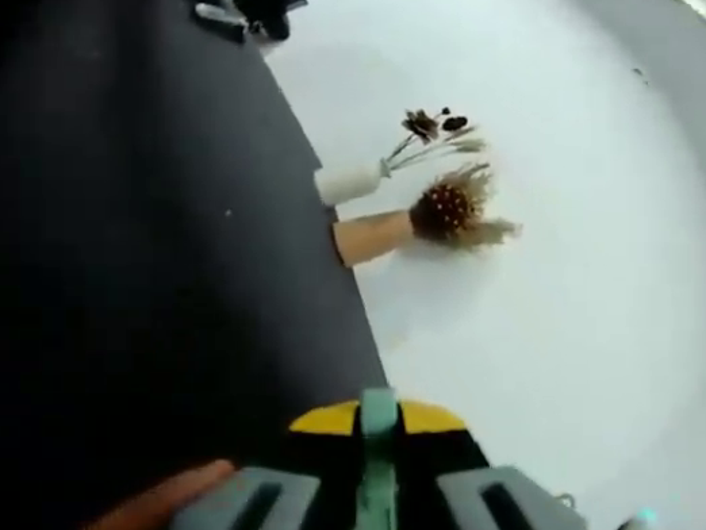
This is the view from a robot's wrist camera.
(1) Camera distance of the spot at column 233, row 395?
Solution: 0.11m
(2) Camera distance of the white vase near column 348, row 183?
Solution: 0.49m
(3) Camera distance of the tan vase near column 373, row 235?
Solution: 0.49m
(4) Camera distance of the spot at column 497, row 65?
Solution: 0.65m
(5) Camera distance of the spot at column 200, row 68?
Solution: 0.14m
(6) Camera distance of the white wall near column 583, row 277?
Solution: 0.53m
